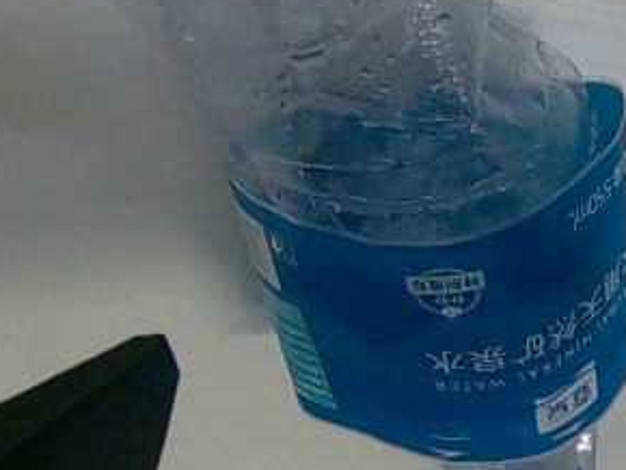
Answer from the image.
What's the depth to point (590,199)?
(A) 3.4 in
(B) 9.2 in
(C) 5.6 in
C
Estimate depth: point (141,415).
(A) 5.6 in
(B) 3.3 in
(C) 9.5 in
A
How far into the scene is point (588,61), counting from the camera?
(A) 7.1 in
(B) 12.4 in
A
ok so point (162,223) and point (460,326), which one is further away from the camera in this shot
(A) point (162,223)
(B) point (460,326)
A
